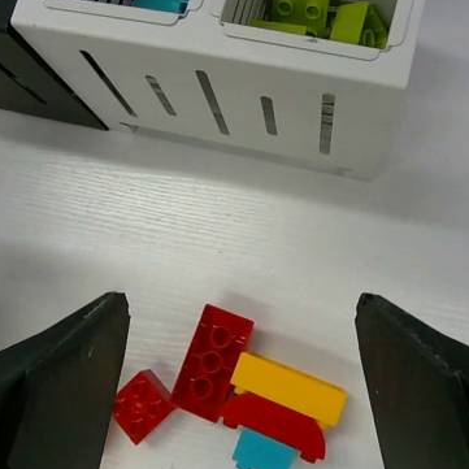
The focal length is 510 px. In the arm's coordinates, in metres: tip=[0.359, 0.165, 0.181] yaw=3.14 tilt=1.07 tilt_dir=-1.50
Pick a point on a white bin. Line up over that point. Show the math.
White bin: at (199, 76)
Spot straight below the gripper: (280, 325)
Offset right in the picture ≈ -0.030 m
Offset up in the picture ≈ 0.116 m
Picture right, in the arm's axes = (cos(yaw), sin(yaw)) = (cos(3.14), sin(3.14)) = (-1.000, 0.002)
Picture up, in the arm's axes = (-sin(yaw), cos(yaw)) = (-0.002, -1.000)
Move = offset right × picture right + offset up × picture up = -0.030 × (-1.000, 0.002) + 0.116 × (-0.002, -1.000) = (0.030, -0.116) m
New position = tip + move = (0.359, 0.165) + (0.030, -0.116) = (0.389, 0.049) m
Distance to move = √(0.030² + (-0.116)²) = 0.120 m
Lined up already (within 0.02 m)? 0.120 ≥ 0.02, so no
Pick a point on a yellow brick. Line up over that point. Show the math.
Yellow brick: at (263, 377)
Spot straight below the gripper: (280, 325)
Offset right in the picture ≈ -0.009 m
Offset up in the picture ≈ -0.029 m
Picture right, in the arm's axes = (cos(yaw), sin(yaw)) = (cos(3.14), sin(3.14)) = (-1.000, 0.002)
Picture up, in the arm's axes = (-sin(yaw), cos(yaw)) = (-0.002, -1.000)
Move = offset right × picture right + offset up × picture up = -0.009 × (-1.000, 0.002) + (-0.029) × (-0.002, -1.000) = (0.009, 0.029) m
New position = tip + move = (0.359, 0.165) + (0.009, 0.029) = (0.368, 0.194) m
Distance to move = √(0.009² + 0.029²) = 0.030 m
Lined up already (within 0.02 m)? 0.030 ≥ 0.02, so no
